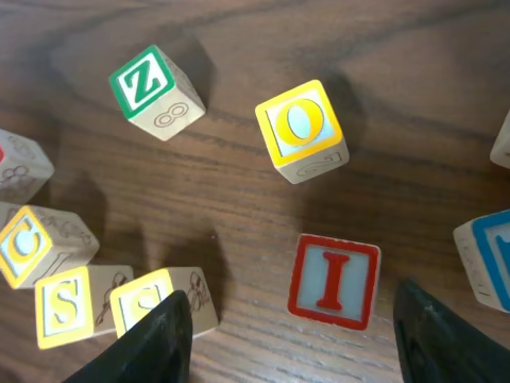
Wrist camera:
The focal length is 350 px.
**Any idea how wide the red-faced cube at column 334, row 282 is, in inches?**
1.1 inches.

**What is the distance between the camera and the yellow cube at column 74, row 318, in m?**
0.147 meters.

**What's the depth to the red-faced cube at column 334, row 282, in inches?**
4.8 inches.

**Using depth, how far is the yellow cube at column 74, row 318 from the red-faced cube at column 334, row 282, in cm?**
11.3 centimeters.

